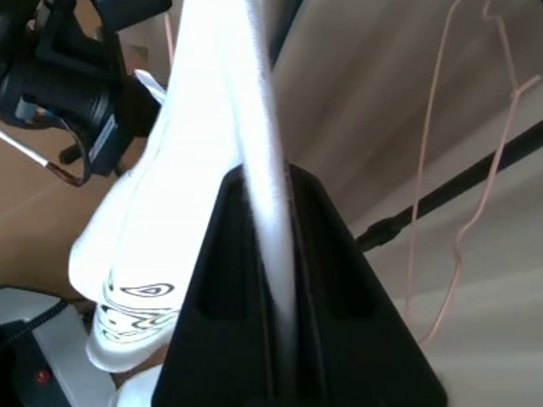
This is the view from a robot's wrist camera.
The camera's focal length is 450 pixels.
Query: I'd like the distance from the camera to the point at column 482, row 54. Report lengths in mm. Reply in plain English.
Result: The distance from the camera to the point at column 482, row 54 is 663 millimetres.
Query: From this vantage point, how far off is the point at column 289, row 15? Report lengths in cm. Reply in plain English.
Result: The point at column 289, row 15 is at a depth of 82.7 centimetres.
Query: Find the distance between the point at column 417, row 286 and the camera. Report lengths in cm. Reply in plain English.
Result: The point at column 417, row 286 appears at a camera distance of 112.2 centimetres.
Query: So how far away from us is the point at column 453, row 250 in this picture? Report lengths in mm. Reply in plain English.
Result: The range from the camera to the point at column 453, row 250 is 942 millimetres.
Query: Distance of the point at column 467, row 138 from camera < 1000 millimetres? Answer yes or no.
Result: Yes.
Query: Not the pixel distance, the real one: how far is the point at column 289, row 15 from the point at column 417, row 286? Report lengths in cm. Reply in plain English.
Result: The distance of the point at column 289, row 15 from the point at column 417, row 286 is about 69.9 centimetres.
